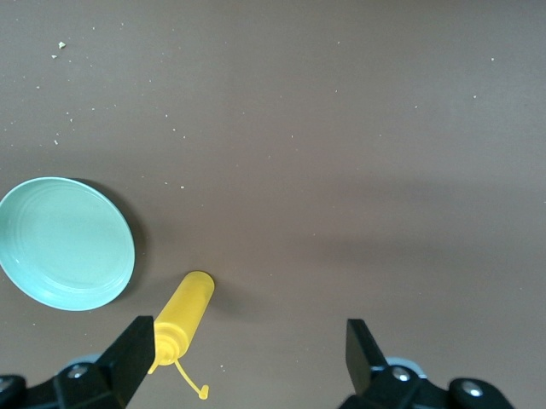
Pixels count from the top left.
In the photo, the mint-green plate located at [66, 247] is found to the left of the gripper.
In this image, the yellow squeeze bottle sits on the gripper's left.
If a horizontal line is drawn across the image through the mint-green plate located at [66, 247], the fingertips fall below it.
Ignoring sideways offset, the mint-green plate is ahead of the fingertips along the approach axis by 313 mm.
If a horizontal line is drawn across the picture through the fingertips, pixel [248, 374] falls below it.
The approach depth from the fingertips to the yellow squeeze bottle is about 192 mm.
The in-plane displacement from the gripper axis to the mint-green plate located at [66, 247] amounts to 289 mm left and 37 mm down.
